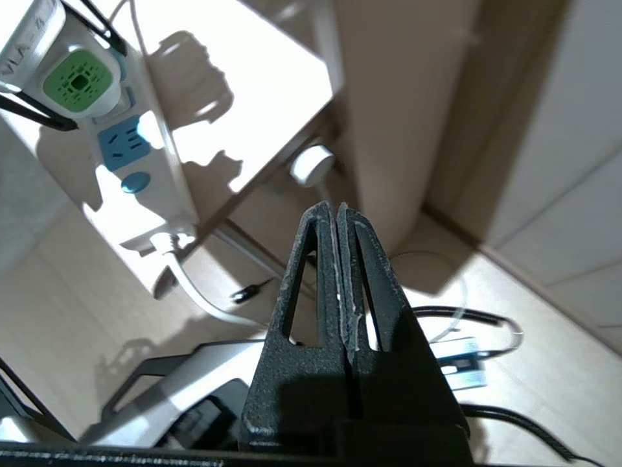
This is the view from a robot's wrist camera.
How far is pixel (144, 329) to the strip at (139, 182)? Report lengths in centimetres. approximately 91.8 centimetres
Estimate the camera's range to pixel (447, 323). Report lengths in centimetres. approximately 99.9 centimetres
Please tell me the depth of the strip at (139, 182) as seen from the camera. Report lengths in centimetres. approximately 27.2 centimetres
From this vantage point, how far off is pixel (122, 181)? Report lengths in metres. approximately 0.272 metres
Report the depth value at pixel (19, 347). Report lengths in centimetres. approximately 116.4 centimetres
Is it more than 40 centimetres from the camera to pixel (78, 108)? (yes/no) no
